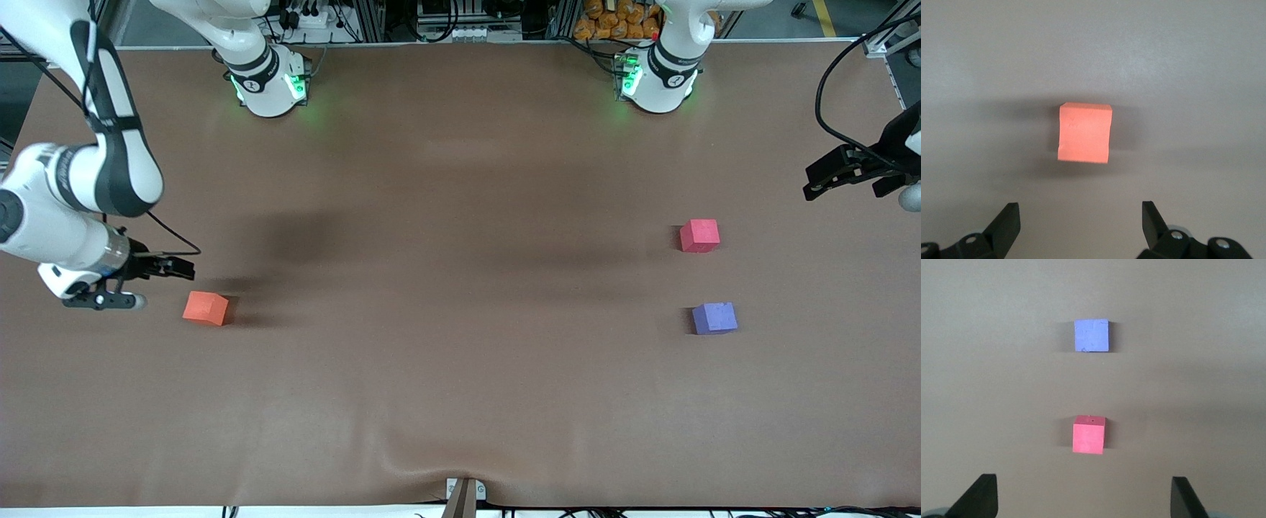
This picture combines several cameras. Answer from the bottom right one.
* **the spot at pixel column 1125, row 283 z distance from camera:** 577 millimetres
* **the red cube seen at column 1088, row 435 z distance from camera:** 581 millimetres
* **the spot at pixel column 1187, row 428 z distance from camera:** 621 millimetres
